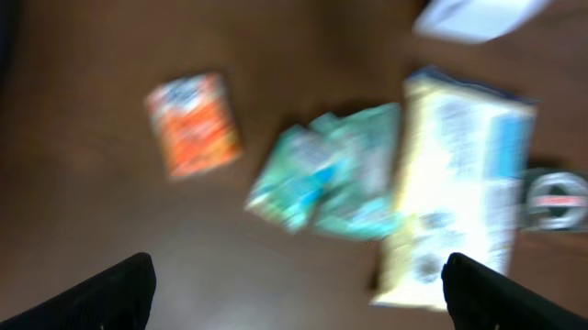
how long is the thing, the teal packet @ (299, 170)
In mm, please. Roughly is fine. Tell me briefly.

Tip to tip, the teal packet @ (299, 170) measures about 91 millimeters.

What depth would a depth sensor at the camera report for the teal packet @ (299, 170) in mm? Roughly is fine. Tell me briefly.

The teal packet @ (299, 170) is at a depth of 248 millimeters.

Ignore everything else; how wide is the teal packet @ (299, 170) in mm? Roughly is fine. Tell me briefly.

The breadth of the teal packet @ (299, 170) is about 51 millimeters.

